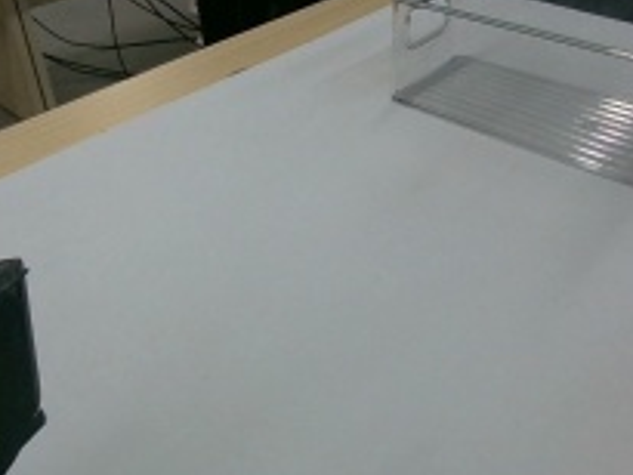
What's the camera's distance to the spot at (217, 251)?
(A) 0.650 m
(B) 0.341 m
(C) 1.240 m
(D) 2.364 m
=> (B)
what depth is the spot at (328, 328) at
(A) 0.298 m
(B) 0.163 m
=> (A)
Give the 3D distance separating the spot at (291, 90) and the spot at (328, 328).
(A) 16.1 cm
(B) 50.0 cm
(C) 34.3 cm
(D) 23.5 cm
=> (D)
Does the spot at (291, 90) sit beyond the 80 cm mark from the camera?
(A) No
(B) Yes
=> (A)
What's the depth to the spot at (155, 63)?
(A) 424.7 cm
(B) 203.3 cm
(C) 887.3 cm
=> (B)
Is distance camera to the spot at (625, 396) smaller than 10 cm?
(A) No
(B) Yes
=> (A)
